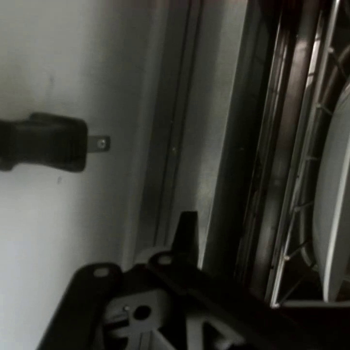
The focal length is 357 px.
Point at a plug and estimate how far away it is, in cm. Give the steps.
Location: (35, 141)
Opposite edges: (0, 170), (2, 119)
Span in pixels = √((2 - 0)² + (170 - 119)²) = 51 px
Actual span ≈ 1.4 cm
Depth = focal length · actual span / span in pixels = 357 · 1.4 / 51 = 9.8 cm
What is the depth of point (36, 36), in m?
0.124
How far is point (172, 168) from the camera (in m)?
0.190
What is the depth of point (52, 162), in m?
0.114
